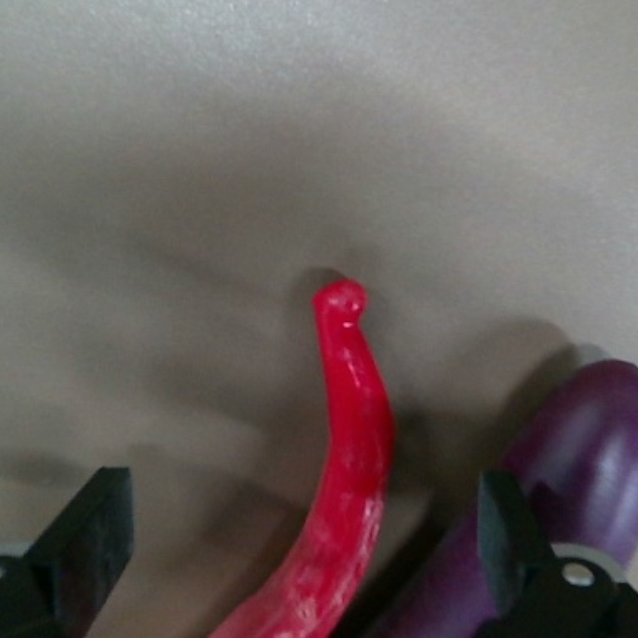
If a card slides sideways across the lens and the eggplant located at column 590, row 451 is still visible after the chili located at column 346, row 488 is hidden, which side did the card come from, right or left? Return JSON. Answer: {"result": "left"}
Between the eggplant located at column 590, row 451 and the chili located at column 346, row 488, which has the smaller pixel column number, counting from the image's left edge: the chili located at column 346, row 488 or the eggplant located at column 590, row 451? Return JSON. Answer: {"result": "the chili"}
